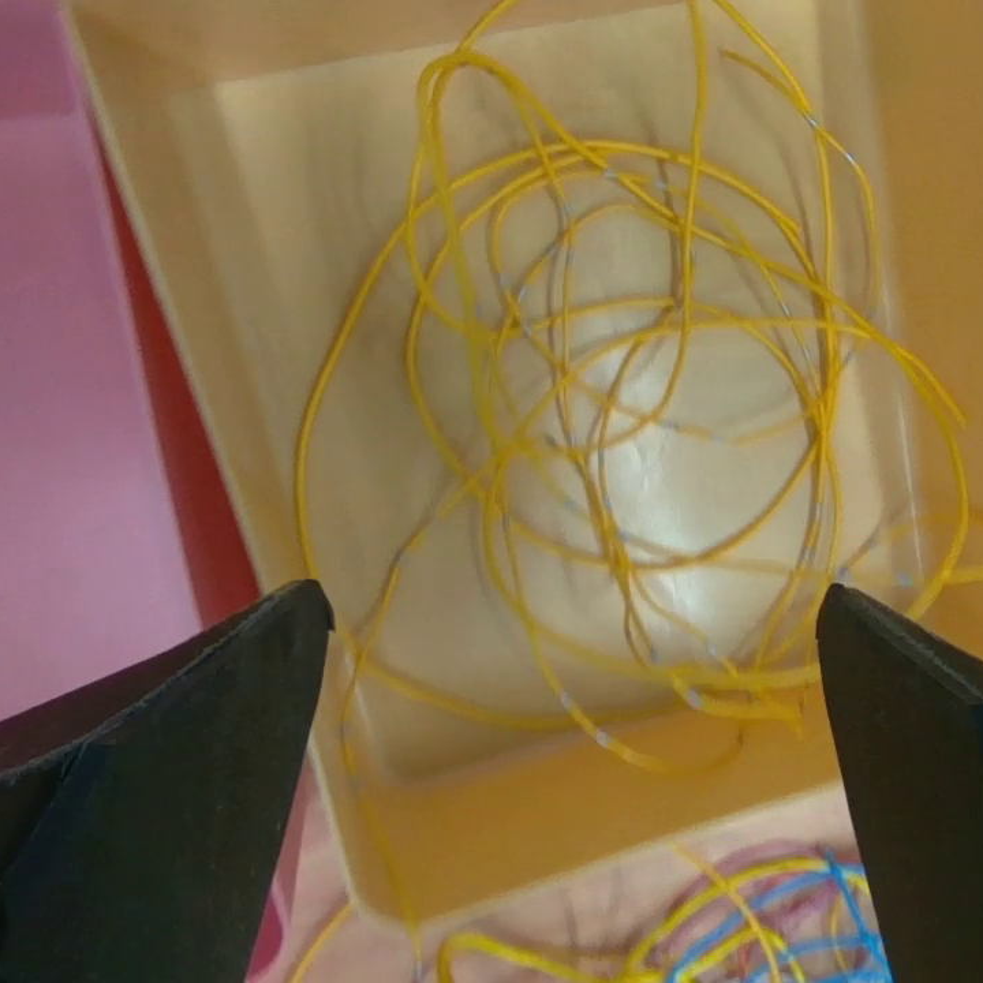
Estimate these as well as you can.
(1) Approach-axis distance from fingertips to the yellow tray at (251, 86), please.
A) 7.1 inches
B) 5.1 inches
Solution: B
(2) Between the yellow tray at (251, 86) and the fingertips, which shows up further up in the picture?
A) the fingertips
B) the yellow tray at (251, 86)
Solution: B
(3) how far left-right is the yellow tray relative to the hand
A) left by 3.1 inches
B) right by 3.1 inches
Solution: A
